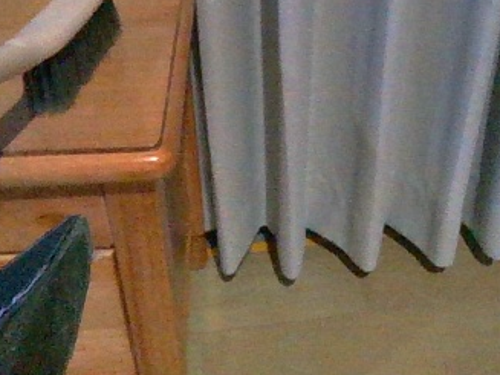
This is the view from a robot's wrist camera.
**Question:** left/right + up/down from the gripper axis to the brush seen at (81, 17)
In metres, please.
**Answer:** You'd move 0.166 m left and 0.109 m down.

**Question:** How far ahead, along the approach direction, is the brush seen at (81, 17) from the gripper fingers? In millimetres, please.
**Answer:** Around 362 mm to go.

